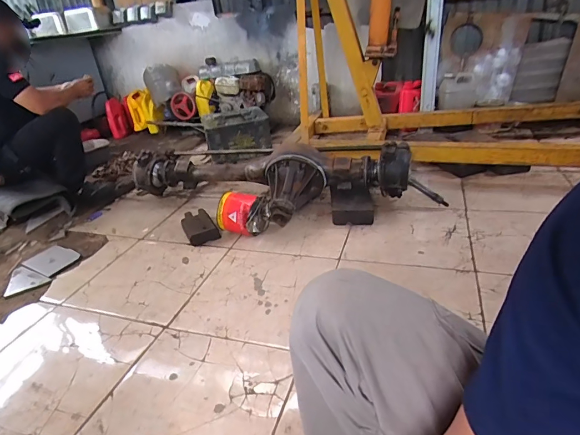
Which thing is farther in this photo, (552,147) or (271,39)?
(271,39)

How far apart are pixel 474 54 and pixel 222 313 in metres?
1.98

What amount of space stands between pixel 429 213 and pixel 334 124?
1.01 metres

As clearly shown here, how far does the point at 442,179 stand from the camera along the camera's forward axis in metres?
1.71

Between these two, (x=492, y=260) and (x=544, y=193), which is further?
(x=544, y=193)

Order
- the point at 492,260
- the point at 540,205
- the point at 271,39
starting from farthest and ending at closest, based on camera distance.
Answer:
the point at 271,39, the point at 540,205, the point at 492,260

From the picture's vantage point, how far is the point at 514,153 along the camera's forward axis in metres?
1.48

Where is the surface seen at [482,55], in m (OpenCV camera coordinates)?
(1.067, -0.899, 2.114)

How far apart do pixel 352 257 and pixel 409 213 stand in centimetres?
37.9

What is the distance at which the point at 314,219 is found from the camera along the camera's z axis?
5.065 feet

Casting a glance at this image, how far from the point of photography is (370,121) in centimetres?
195.3

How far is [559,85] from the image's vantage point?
2085mm

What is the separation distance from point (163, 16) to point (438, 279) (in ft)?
7.72

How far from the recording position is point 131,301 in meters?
1.19

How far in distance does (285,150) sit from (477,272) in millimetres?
821

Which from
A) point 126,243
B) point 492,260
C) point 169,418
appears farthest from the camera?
point 126,243

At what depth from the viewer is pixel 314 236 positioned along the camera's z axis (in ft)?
4.62

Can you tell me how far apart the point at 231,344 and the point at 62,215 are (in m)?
1.25

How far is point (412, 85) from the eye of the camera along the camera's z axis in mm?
2194

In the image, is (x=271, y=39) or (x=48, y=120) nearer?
(x=48, y=120)

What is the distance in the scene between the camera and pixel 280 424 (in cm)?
75.0

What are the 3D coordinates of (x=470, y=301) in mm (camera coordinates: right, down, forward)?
(474, 220, 999)

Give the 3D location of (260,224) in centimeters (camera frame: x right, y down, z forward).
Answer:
(-11.7, 3.0, 148.7)
